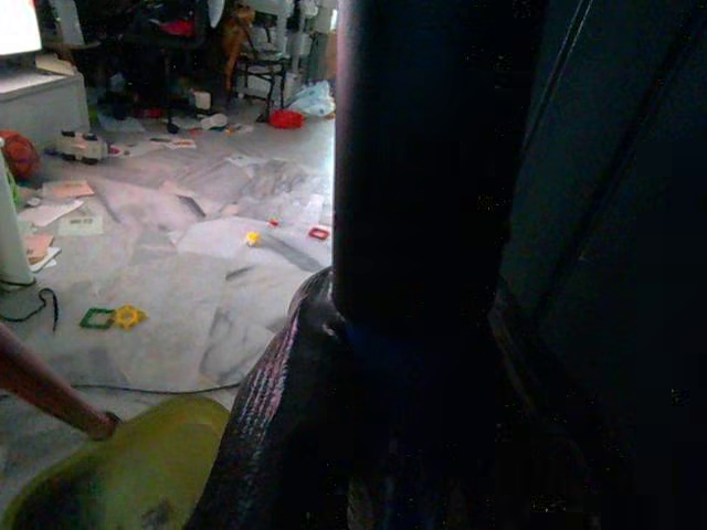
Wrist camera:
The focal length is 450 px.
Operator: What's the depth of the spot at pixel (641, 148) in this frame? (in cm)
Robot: 32.5 cm
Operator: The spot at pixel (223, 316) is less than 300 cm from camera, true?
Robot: Yes
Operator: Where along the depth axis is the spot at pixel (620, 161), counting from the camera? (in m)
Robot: 0.336 m
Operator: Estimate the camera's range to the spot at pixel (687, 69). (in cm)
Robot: 29.4 cm
